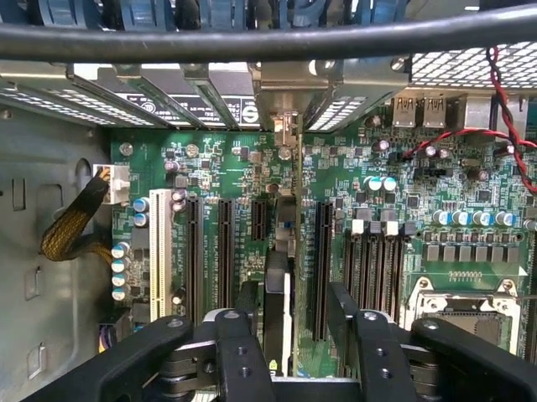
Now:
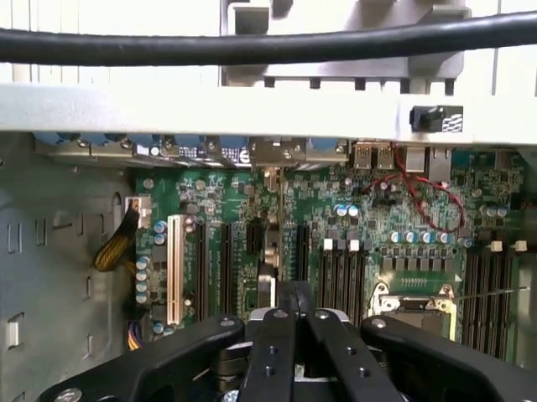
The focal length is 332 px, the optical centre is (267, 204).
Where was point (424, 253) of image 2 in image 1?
[479, 239]
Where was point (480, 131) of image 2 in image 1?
out of view
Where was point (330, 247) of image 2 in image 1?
[360, 230]
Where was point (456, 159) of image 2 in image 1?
[530, 116]
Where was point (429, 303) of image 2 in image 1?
[485, 303]
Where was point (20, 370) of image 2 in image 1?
out of view
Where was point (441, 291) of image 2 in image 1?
[500, 288]
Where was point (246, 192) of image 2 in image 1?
[251, 159]
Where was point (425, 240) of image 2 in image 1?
[483, 223]
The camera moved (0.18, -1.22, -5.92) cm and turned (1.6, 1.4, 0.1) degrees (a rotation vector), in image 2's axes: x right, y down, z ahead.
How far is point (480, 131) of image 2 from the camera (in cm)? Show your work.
In image 1: out of view, so can't triangulate
Estimated depth ≈ 11.8 cm
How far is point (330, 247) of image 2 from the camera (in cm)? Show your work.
In image 1: (360, 230)
Lens distortion: small
Without the rotation = (360, 230) rotated by (-1.6, -1.4, -0.1) degrees = (352, 239)
Shift in x = 352 - 330 = 22 px
Pixels from centre = 352 - 267 = 85 px
Depth = (focal length · move right - pixels from centre · move ahead) / shift = (332 · 0.18 - 85 · (-5.92)) / 22 = (59.76 - (-503.2)) / 22 = 562.96 / 22 = 25.6 cm
